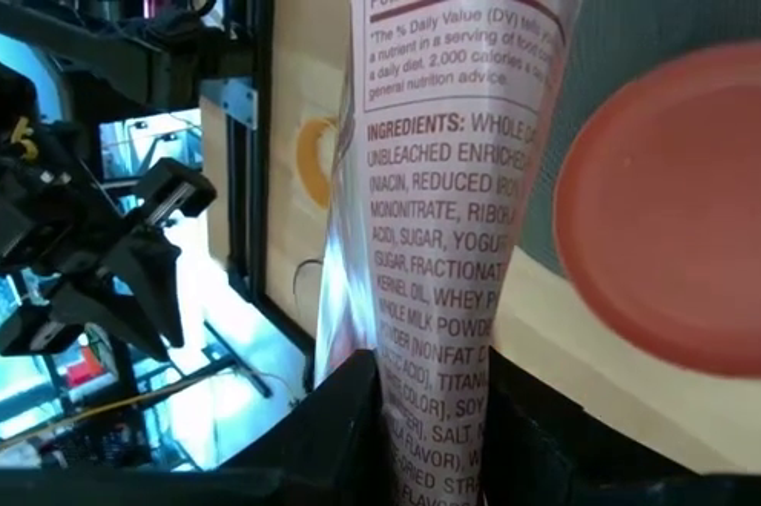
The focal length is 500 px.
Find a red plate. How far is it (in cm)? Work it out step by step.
Position in the image: (712, 213)
Opposite edges: (705, 49), (705, 371)
Size in the image = 371 − 49 = 322 px
Physical size ≈ 20.2 cm
Depth = focal length × physical size ÷ size in the image = 500 × 20.2 ÷ 322 = 31.4 cm
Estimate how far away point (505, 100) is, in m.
0.071
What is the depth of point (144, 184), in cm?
32.2
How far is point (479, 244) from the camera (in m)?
0.075
